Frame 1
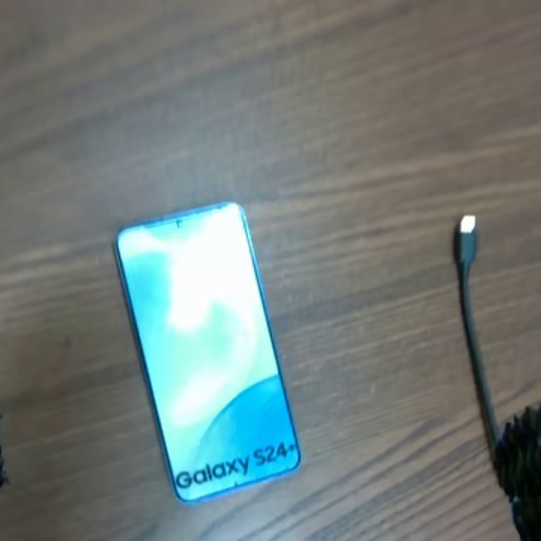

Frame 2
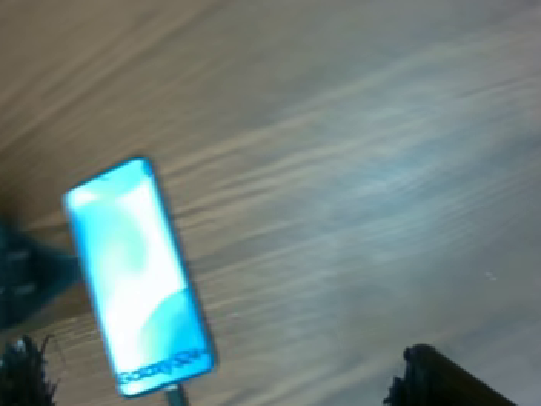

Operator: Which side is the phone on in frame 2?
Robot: left
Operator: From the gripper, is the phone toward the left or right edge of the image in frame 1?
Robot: left
